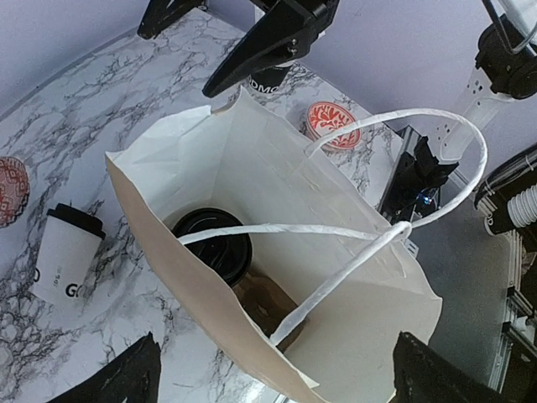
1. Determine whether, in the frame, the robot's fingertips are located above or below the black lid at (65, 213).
below
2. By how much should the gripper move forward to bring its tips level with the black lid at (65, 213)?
21.1 centimetres
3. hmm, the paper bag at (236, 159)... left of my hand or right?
left
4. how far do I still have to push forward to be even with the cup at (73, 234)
19.8 centimetres
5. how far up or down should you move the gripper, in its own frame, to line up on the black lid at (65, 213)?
down 4.8 centimetres
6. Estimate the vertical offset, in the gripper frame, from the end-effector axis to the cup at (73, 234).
down 7.1 centimetres
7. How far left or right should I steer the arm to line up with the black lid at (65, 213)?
left 27.7 centimetres
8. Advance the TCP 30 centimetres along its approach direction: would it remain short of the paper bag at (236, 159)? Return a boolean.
false
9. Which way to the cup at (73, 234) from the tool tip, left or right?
left
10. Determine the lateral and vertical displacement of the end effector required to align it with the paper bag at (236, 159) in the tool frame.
left 3.5 centimetres and up 2.2 centimetres
